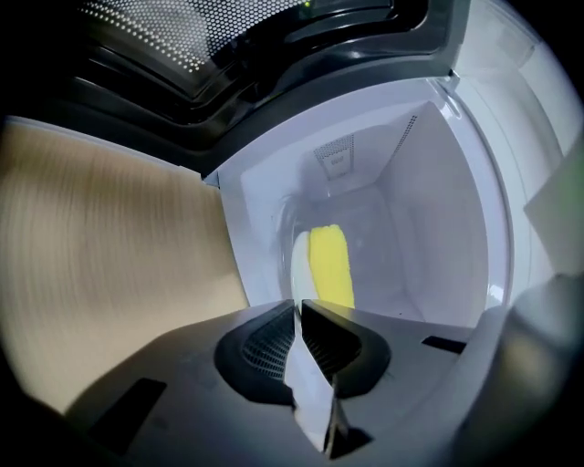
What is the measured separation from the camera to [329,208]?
30.4cm

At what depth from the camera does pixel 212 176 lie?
0.117 m

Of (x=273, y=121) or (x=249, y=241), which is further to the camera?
(x=249, y=241)

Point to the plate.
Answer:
(301, 263)

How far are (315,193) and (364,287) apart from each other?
9.23 inches

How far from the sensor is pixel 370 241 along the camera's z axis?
0.908 ft

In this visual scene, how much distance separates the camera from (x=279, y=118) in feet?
0.247

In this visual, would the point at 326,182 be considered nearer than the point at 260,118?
No

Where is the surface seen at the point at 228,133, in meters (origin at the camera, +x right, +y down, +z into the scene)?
(-0.046, -0.070, 0.079)

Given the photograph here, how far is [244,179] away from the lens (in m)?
0.116

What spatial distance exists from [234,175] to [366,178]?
24.8 centimetres

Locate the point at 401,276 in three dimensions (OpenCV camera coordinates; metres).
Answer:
(0.238, 0.098, 0.250)

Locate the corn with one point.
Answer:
(330,267)

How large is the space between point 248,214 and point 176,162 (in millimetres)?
77

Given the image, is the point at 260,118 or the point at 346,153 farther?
the point at 346,153

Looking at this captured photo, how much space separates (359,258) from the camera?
288 mm

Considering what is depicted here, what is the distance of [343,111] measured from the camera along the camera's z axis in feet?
0.235

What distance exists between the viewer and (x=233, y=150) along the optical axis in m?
0.093

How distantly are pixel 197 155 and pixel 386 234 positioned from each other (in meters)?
0.331
